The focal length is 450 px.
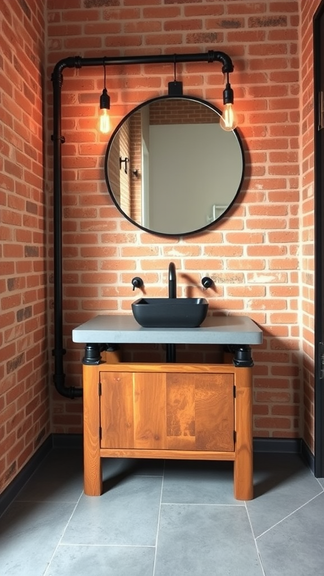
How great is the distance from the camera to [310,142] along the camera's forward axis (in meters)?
2.35

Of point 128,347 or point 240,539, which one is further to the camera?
point 128,347

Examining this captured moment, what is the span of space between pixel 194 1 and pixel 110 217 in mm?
1324

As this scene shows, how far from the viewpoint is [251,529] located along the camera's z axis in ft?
6.07

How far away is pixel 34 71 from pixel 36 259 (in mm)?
1030

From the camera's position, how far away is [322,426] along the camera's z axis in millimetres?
2277

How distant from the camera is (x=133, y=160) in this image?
2.60m

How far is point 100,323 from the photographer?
2.32m

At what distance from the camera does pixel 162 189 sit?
8.50ft

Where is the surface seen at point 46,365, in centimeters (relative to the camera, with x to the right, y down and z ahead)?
(-68, 46, 263)

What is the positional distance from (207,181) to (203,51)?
742 millimetres

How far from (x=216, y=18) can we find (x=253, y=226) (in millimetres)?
1208

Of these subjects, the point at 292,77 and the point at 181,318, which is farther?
the point at 292,77

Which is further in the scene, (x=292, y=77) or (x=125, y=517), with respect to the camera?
(x=292, y=77)

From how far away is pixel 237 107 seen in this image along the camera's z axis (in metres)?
2.56

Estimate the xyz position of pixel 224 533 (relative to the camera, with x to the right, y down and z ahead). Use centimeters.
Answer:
(25, 100, 182)

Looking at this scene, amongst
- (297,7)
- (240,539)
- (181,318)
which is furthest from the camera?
(297,7)

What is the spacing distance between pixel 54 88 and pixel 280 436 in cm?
239

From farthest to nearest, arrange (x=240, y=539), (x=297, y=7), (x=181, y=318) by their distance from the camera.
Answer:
(x=297, y=7) → (x=181, y=318) → (x=240, y=539)

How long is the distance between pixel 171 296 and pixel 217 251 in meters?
0.42

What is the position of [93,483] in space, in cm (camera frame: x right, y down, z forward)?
(-33, 93, 213)

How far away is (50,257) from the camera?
8.73ft

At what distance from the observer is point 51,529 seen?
186 cm
